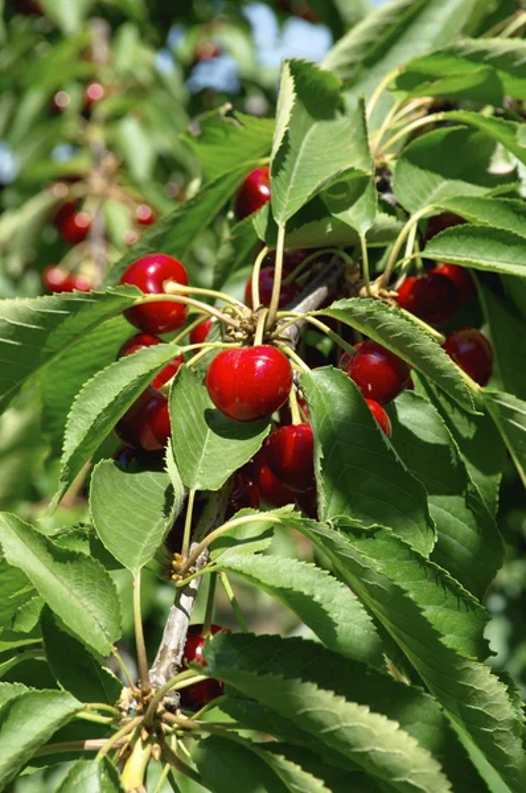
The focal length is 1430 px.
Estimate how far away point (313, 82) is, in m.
0.46
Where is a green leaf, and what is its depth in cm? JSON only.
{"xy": [447, 494], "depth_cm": 41.7}
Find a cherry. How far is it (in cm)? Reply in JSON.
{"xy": [249, 382], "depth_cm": 38.1}
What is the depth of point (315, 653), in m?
0.34
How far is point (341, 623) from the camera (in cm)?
34.8
